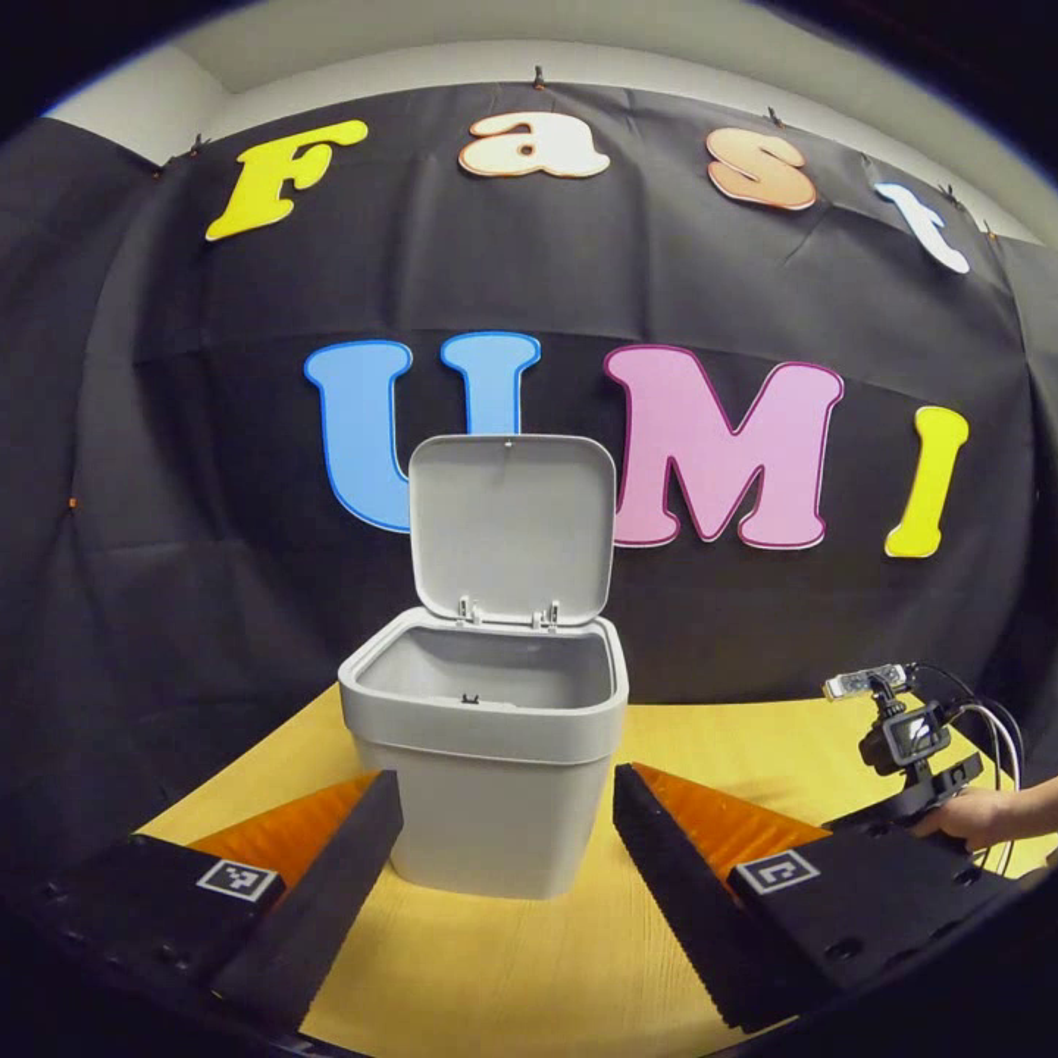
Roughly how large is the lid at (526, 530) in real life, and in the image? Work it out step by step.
Actual span ≈ 20.1 cm
Edges: (410, 530), (613, 530)
Span in the image = 613 - 410 = 203 px
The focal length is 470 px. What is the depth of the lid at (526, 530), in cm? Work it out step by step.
Distance = focal length · actual span / span in the image = 470 · 20.1 / 203 = 46.5 cm
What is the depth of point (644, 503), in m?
0.633
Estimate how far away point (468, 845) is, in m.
0.327
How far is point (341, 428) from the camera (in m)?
0.638
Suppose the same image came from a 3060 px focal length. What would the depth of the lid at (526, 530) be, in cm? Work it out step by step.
Distance = focal length · actual span / span in the image = 3060 · 20.1 / 203 = 303.0 cm
